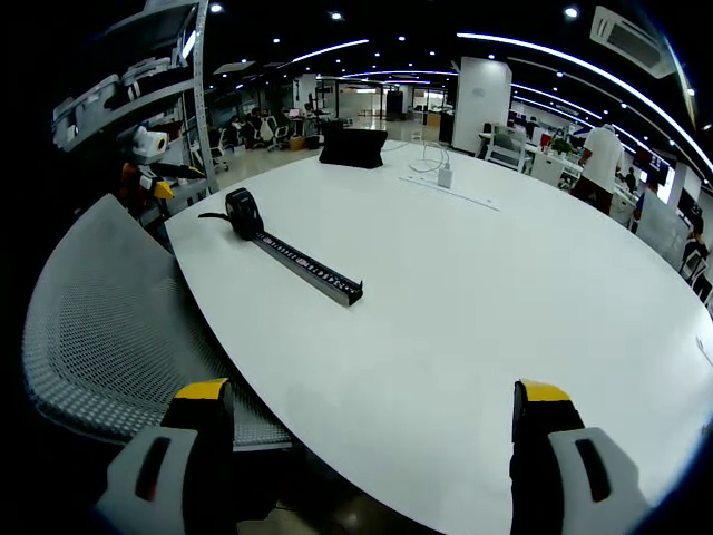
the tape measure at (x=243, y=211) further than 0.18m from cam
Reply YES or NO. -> YES
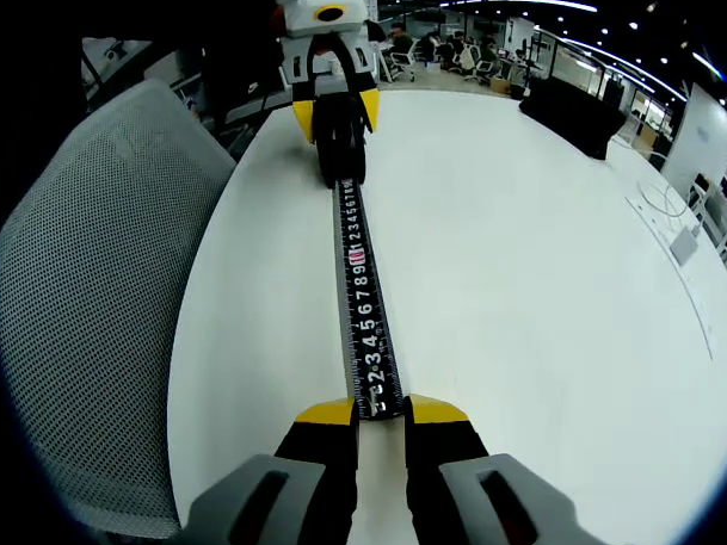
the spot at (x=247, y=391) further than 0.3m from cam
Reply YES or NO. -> NO
